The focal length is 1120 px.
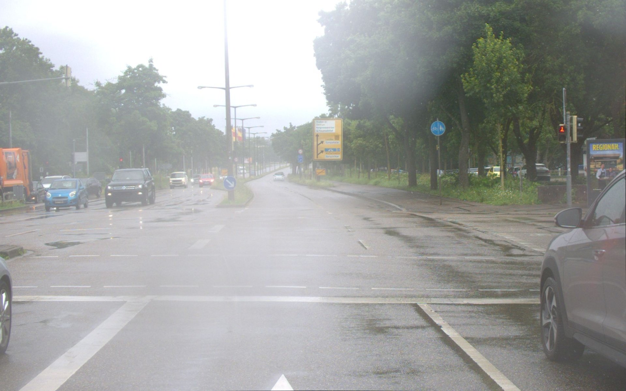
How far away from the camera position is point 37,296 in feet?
45.1

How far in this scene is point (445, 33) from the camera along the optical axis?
169ft

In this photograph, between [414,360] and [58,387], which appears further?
[414,360]

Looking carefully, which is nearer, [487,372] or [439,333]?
[487,372]

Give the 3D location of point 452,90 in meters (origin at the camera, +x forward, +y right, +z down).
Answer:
(57.31, 7.28, -5.17)

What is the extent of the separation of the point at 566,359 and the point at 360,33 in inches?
2529

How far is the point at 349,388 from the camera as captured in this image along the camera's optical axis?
800cm

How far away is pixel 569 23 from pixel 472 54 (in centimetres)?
453

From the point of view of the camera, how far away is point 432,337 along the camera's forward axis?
1051cm

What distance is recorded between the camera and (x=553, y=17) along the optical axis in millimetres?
51038

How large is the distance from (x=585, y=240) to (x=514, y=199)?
36098mm

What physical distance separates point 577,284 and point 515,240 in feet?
51.1

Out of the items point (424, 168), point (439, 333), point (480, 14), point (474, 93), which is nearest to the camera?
point (439, 333)

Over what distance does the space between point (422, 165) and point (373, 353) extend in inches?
2582

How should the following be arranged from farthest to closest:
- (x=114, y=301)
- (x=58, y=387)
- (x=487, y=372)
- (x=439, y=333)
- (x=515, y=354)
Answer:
(x=114, y=301)
(x=439, y=333)
(x=515, y=354)
(x=487, y=372)
(x=58, y=387)

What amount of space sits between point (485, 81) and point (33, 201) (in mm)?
25872

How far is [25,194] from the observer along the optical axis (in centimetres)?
5943

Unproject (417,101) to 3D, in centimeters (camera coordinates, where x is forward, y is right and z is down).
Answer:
(5512, 527, -442)

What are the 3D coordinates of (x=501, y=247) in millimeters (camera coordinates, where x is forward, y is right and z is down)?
(22338, 3807, 1114)

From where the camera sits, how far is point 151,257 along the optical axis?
63.2 ft

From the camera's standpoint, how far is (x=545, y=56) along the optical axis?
54188 mm

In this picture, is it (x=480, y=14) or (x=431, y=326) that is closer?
(x=431, y=326)

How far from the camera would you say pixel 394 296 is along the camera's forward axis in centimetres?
1407
